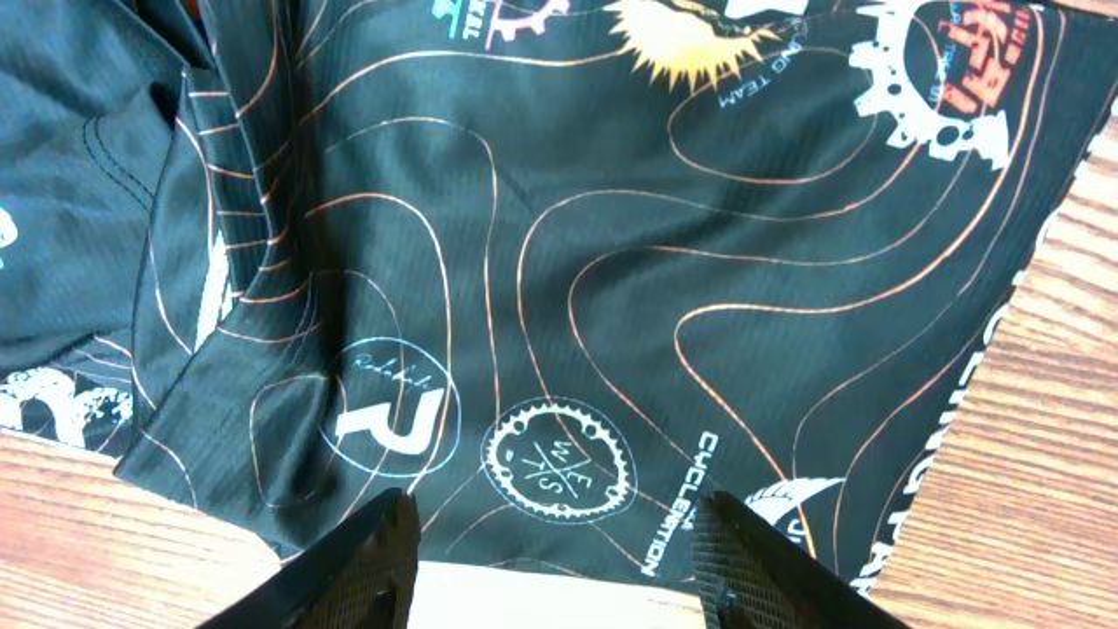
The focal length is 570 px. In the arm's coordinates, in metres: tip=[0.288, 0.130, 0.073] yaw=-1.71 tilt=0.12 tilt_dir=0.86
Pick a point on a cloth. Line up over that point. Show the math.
Cloth: pixel (580, 259)
Going straight down, the gripper lands at: (579, 360)
Offset right in the image ≈ 0.000 m
Offset up in the image ≈ 0.027 m
Image right, in the arm's axes = (cos(yaw), sin(yaw)) = (cos(-1.71), sin(-1.71)) = (-0.139, -0.990)
Image up, in the arm's axes = (-sin(yaw), cos(yaw)) = (0.990, -0.139)
Move = offset right × image right + offset up × image up = 0.000 × (-0.139, -0.990) + 0.027 × (0.990, -0.139) = (0.027, -0.004) m
New position = tip + move = (0.288, 0.130) + (0.027, -0.004) = (0.315, 0.126) m
Distance to move = √(0.027² + (-0.004)²) = 0.027 m
Lined up to begin with (within 0.02 m)? 0.027 ≥ 0.02, so no
